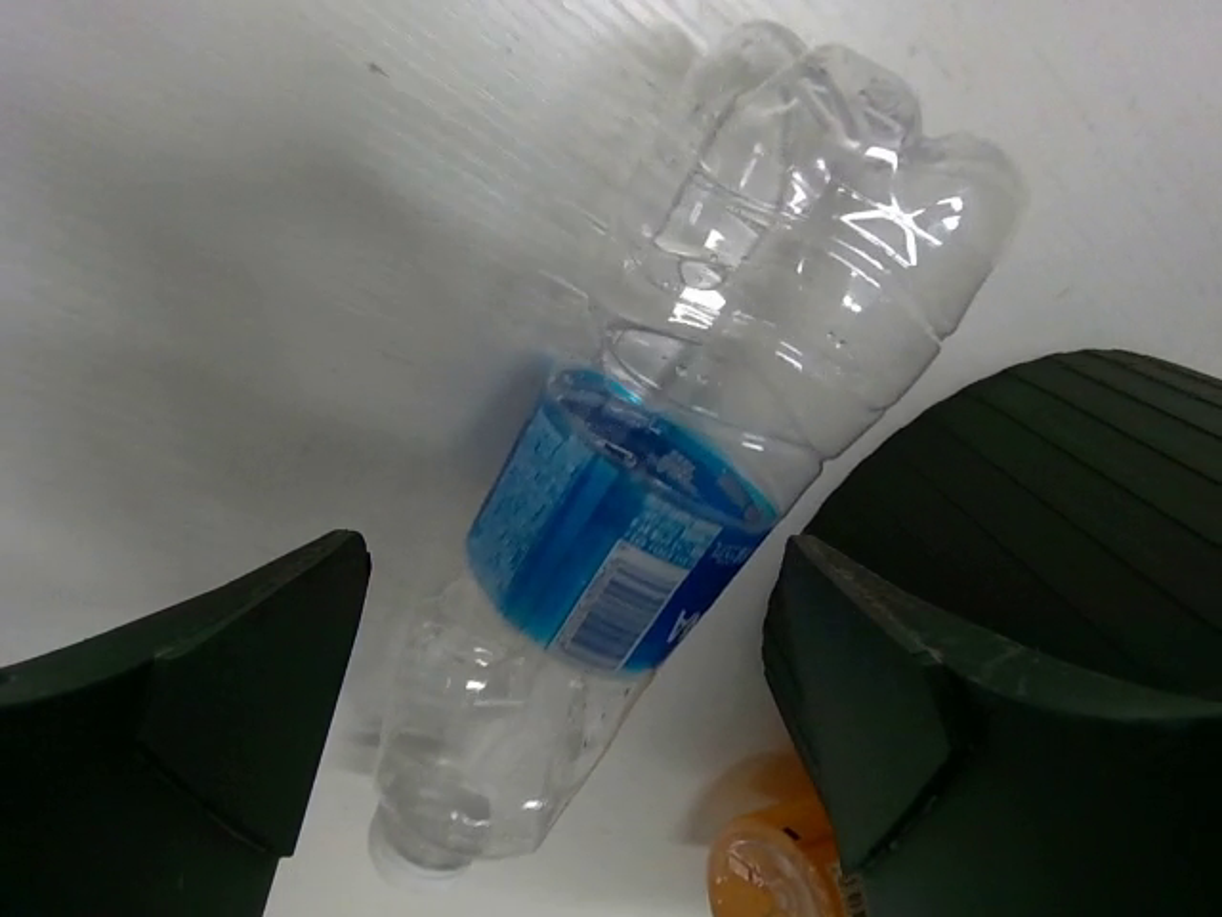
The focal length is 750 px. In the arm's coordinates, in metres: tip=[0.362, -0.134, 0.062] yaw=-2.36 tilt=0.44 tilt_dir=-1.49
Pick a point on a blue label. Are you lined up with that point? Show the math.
Blue label: pixel (613, 530)
Spot straight below the gripper: (569, 550)
Gap right in the image ≈ 0.008 m
Gap up in the image ≈ 0.005 m
Image right, in the arm's axes = (cos(yaw), sin(yaw)) = (cos(-2.36), sin(-2.36)) = (-0.710, -0.704)
Image up, in the arm's axes = (-sin(yaw), cos(yaw)) = (0.704, -0.710)
Move = gap right × image right + gap up × image up = 0.008 × (-0.710, -0.704) + 0.005 × (0.704, -0.710) = (-0.002, -0.009) m
Goal = tip + move = (0.362, -0.134) + (-0.002, -0.009) = (0.360, -0.143) m
Length of the move = √((-0.002)² + (-0.009)²) = 0.009 m
Lined up (within 0.02 m)? 0.009 < 0.02, so yes
